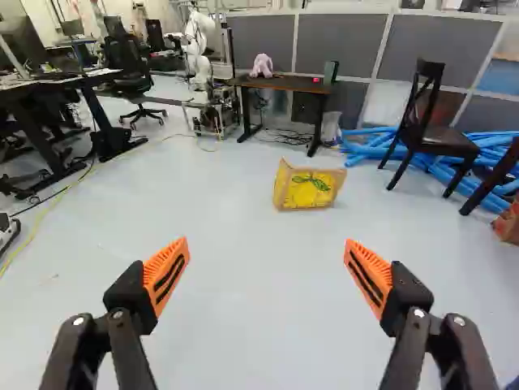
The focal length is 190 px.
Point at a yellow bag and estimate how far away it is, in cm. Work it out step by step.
Pixel: (307, 188)
Endpoints: (274, 183), (337, 194)
Size in pixels = √((337 - 274)² + (194 - 183)²) = 64 px
Real size ≈ 45.9 cm
Depth = focal length · real size / size in pixels = 190 · 45.9 / 64 = 136.3 cm
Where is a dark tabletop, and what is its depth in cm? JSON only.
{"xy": [280, 84], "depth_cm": 176.9}
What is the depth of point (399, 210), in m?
1.428
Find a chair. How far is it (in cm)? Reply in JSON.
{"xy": [434, 139], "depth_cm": 133.2}
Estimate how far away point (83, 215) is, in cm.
139.3
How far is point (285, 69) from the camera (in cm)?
208.7
